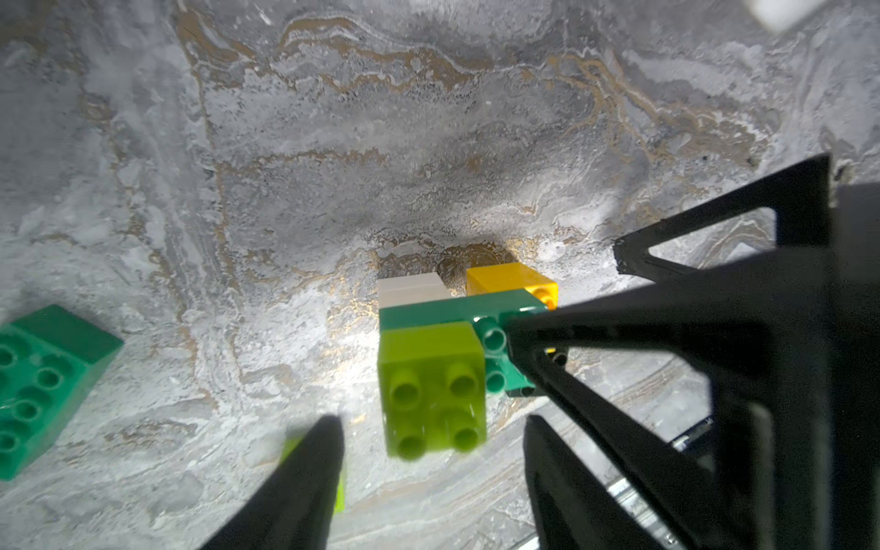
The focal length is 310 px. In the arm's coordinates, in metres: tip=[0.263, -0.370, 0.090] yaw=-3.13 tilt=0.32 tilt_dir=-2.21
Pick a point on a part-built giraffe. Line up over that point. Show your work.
Part-built giraffe: pixel (430, 343)
Where the gripper would land: (434, 436)
Offset right in the image ≈ -0.001 m
Offset up in the image ≈ 0.027 m
Image right, in the arm's axes = (cos(yaw), sin(yaw)) = (cos(-3.13), sin(-3.13)) = (-1.000, -0.012)
Image up, in the arm's axes = (-sin(yaw), cos(yaw)) = (0.012, -1.000)
Move = offset right × image right + offset up × image up = -0.001 × (-1.000, -0.012) + 0.027 × (0.012, -1.000) = (0.001, -0.027) m
Goal = tip + move = (0.263, -0.370) + (0.001, -0.027) = (0.264, -0.397) m
Length of the move = √(0.001² + (-0.027)²) = 0.027 m
Lined up before moving (within 0.02 m)? 0.027 ≥ 0.02, so no
